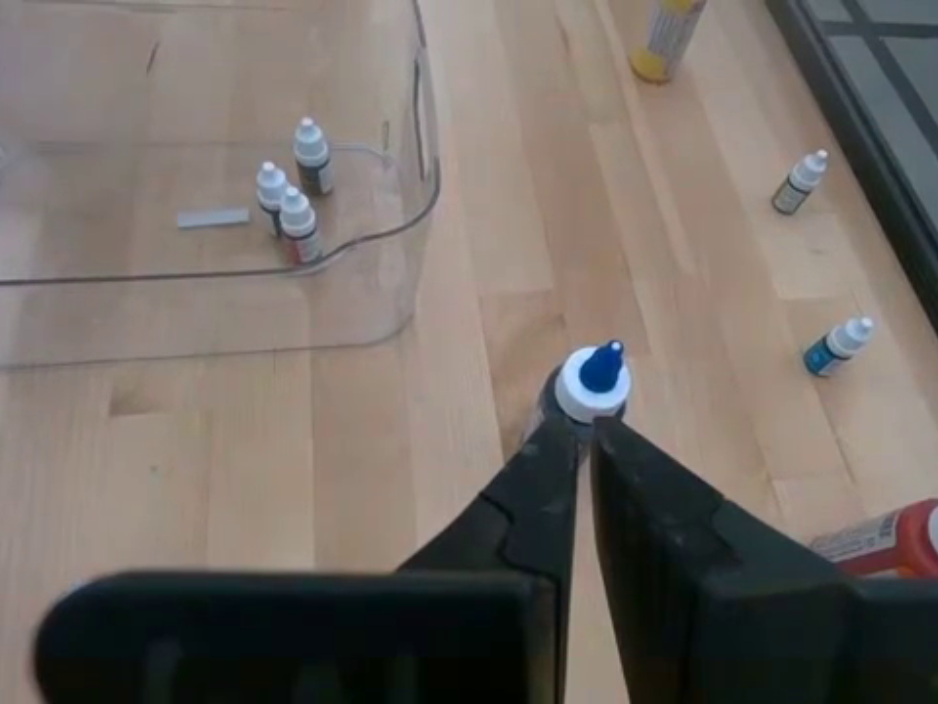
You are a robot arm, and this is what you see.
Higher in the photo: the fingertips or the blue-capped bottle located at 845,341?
the blue-capped bottle located at 845,341
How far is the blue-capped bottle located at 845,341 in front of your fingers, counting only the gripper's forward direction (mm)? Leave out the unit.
221
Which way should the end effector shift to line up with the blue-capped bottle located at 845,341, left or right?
right
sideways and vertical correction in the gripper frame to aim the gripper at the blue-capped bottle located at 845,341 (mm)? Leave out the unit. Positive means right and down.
(161, 57)
